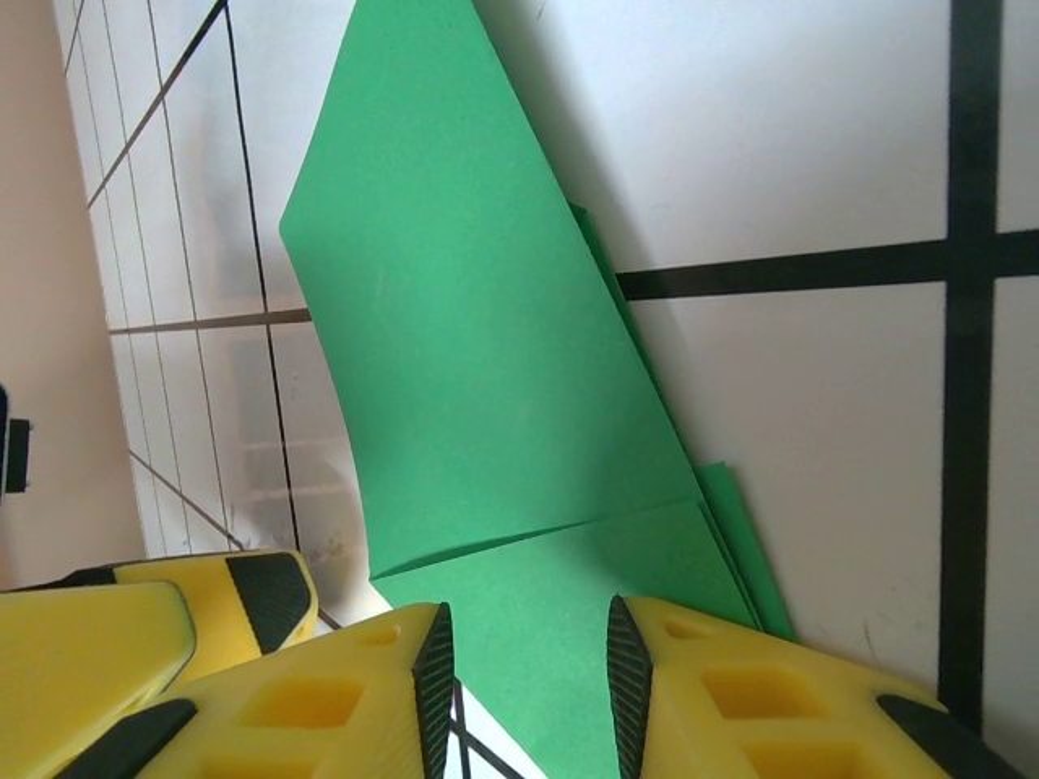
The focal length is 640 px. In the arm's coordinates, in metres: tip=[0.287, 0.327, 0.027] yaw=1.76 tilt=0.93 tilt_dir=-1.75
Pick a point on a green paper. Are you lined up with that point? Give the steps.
Green paper: pixel (528, 601)
Spot straight below the gripper: (596, 605)
Error right in the picture ≈ -0.018 m
Error up in the picture ≈ -0.007 m
Picture right, in the arm's axes = (cos(yaw), sin(yaw)) = (cos(1.76), sin(1.76)) = (-0.188, 0.982)
Picture up, in the arm's axes = (-sin(yaw), cos(yaw)) = (-0.982, -0.188)
Move = error right * picture right + error up * picture up = -0.018 * (-0.188, 0.982) + (-0.007) * (-0.982, -0.188) = (0.010, -0.016) m
Goal = tip + move = (0.287, 0.327) + (0.010, -0.016) = (0.297, 0.311) m
Length of the move = sqrt(0.010^2 + (-0.016)^2) = 0.019 m
Lined up (within 0.02 m)? 0.019 < 0.02, so yes
